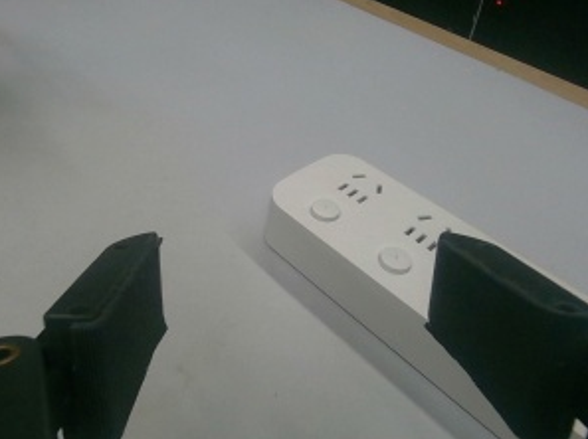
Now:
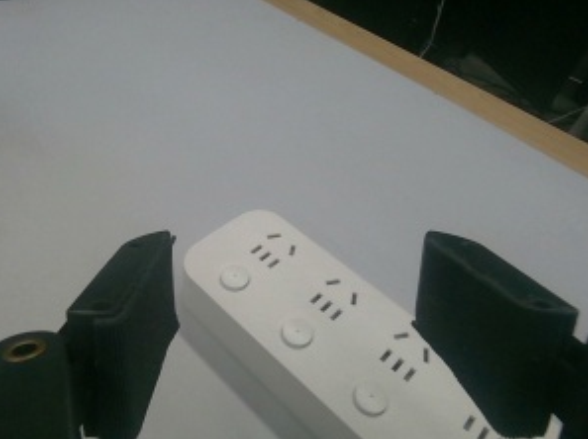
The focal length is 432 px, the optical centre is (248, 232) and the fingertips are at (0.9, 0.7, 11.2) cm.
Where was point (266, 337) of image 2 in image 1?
[364, 262]
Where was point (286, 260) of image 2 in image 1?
[374, 197]
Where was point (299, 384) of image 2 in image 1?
[403, 307]
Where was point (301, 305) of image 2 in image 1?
[396, 236]
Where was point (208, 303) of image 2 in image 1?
[301, 231]
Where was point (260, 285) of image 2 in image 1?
[351, 217]
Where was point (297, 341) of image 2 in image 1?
[397, 266]
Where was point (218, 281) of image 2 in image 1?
[309, 212]
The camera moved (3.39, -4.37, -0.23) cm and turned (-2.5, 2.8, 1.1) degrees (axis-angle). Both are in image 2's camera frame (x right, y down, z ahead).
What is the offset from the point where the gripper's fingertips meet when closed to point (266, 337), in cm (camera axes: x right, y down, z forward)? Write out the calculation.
Same point in image 1: (364, 262)
Lens distortion: small
Without the rotation = (364, 262) rotated by (2.5, -2.8, -1.1) degrees = (342, 241)
Parallax in y = 241 - 337 = -96 px
Pixels from centre = 241 - 232 = 9 px
Depth = (focal length * move down - pixels from centre * move ahead) / parallax = (432 * (-4.37) - 9 * (-0.23)) / (-96) = (-1887.84 - (-2.07)) / (-96) = -1885.77 / (-96) = 19.6 cm
Right of the camera = (x - centre x) * depth / focal length = (266 - 248) * 19.6 / 432 = 0.8 cm
Down from the camera = (y - centre y) * depth / focal length = (337 - 232) * 19.6 / 432 = 4.8 cm
From the fingertips = (right, down, depth) - fingertips = (0.8, 4.8, 19.6) - (0.9, 0.7, 11.2) = (-0.1, 4.1, 8.4) cm
Between the fingers? no
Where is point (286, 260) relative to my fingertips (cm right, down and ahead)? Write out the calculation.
Same point in image 1: (374, 197)
Lens distortion: small
Without the rotation = (374, 197) rotated by (2.5, -2.8, -1.1) degrees = (351, 176)
Parallax in y = 176 - 260 = -84 px
Pixels from centre = 176 - 232 = -56 px
Depth = (focal length * move down - pixels from centre * move ahead) / parallax = (432 * (-4.37) - (-56) * (-0.23)) / (-84) = (-1887.84 - 12.88) / (-84) = -1900.72 / (-84) = 22.6 cm
Right of the camera = (x - centre x) * depth / focal length = (286 - 248) * 22.6 / 432 = 2.0 cm
Down from the camera = (y - centre y) * depth / focal length = (260 - 232) * 22.6 / 432 = 1.5 cm
From the fingertips = (right, down, depth) - fingertips = (2.0, 1.5, 22.6) - (0.9, 0.7, 11.2) = (1.1, 0.8, 11.4) cm
Between the fingers? no
